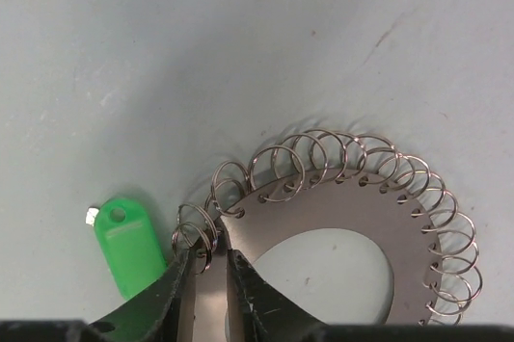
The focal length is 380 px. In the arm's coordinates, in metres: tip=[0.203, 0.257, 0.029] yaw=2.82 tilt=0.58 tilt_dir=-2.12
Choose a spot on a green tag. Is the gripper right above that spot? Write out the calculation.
Green tag: pixel (122, 225)
Going straight down, the gripper lands at: (207, 246)
Error right in the image ≈ -0.034 m
Error up in the image ≈ 0.013 m
Image right, in the arm's axes = (cos(yaw), sin(yaw)) = (cos(2.82), sin(2.82)) = (-0.949, 0.316)
Image up, in the arm's axes = (-sin(yaw), cos(yaw)) = (-0.316, -0.949)
Move = error right × image right + error up × image up = -0.034 × (-0.949, 0.316) + 0.013 × (-0.316, -0.949) = (0.028, -0.023) m
Target = tip + move = (0.203, 0.257) + (0.028, -0.023) = (0.231, 0.234) m
Length of the move = √(0.028² + (-0.023)²) = 0.036 m
Lined up (within 0.02 m)? 0.036 ≥ 0.02, so no
